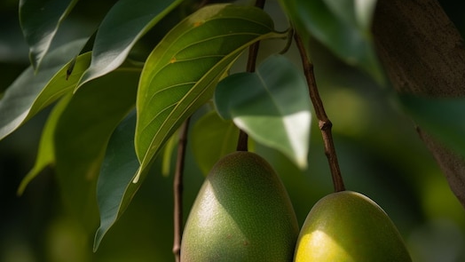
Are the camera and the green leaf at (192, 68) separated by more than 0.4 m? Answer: yep
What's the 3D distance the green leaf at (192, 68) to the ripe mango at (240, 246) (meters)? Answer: 0.102 m
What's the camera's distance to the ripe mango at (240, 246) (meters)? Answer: 0.683 m
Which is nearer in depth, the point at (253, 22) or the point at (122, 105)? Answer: the point at (253, 22)
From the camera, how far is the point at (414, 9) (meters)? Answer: 0.682 m
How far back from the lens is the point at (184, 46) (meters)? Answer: 0.674 m
